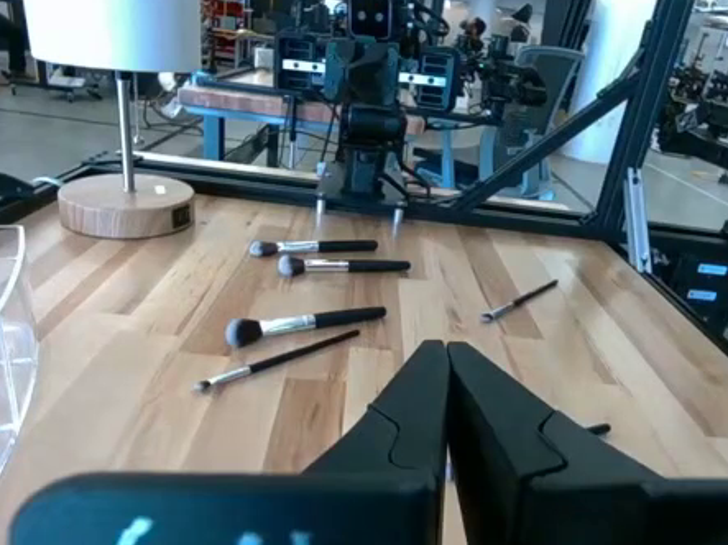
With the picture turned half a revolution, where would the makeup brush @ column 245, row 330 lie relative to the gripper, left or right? right
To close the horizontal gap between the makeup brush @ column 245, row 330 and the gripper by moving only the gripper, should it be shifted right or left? left
